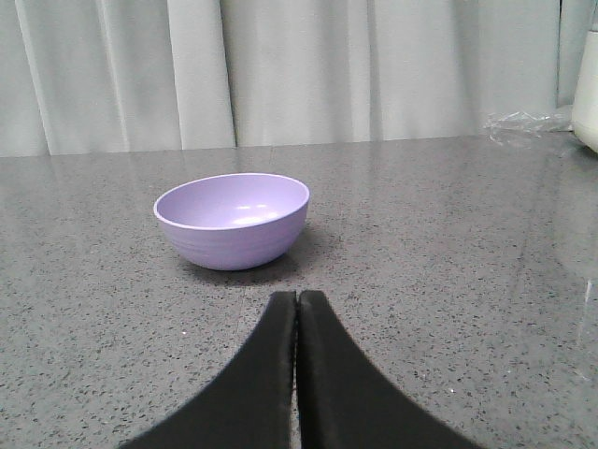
Not the pixel distance, the real one: how far is the surface at 118,415 from the surface at 426,111?
69.5 cm
whats closer to the camera the surface at 252,377 or the surface at 95,314
The surface at 252,377
Are the camera and the surface at 118,415 separated by more than 20 cm? Reply YES or NO.
YES
depth from camera for the surface at 426,111
80.6 cm
What's the distance from my viewpoint to the surface at 64,381?
28.3 cm
What depth does the camera see the surface at 53,230 at?
50.2 cm
I'm wondering how far the surface at 95,314 is from the surface at 180,135.
51.2 cm
